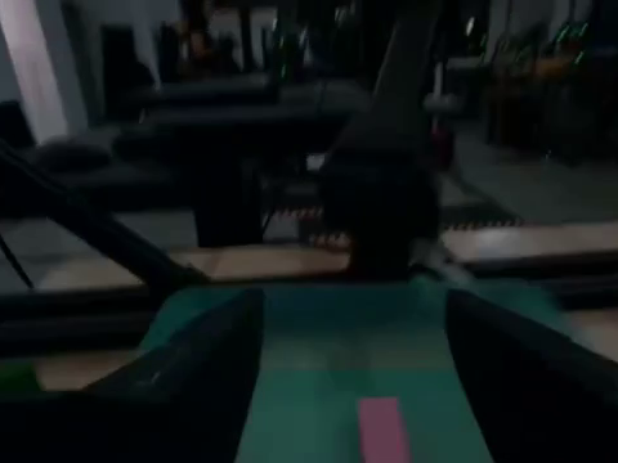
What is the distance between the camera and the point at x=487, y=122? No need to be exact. 4.51 m
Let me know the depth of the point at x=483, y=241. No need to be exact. 0.50 m
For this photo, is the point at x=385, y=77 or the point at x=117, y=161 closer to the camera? the point at x=385, y=77
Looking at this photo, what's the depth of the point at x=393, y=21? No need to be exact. 0.39 m
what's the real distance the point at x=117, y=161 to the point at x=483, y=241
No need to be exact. 0.57 m
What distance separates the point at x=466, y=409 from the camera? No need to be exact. 0.27 m
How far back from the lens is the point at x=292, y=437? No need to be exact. 0.26 m
